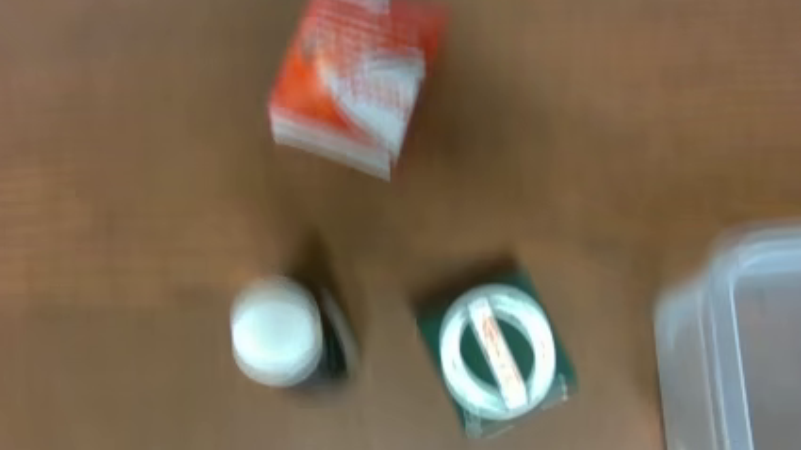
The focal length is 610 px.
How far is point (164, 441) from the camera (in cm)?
31.7
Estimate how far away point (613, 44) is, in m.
0.35
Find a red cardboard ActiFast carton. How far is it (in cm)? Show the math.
Position in the image: (368, 38)
Opposite edges: (290, 49), (417, 95)
Size in pixels = sqrt((417 - 290)^2 + (95 - 49)^2) = 135 px
True size ≈ 7.0 cm
Distance from the camera = focal length * true size / size in pixels = 610 * 7.0 / 135 = 31.6 cm
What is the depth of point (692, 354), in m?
0.28
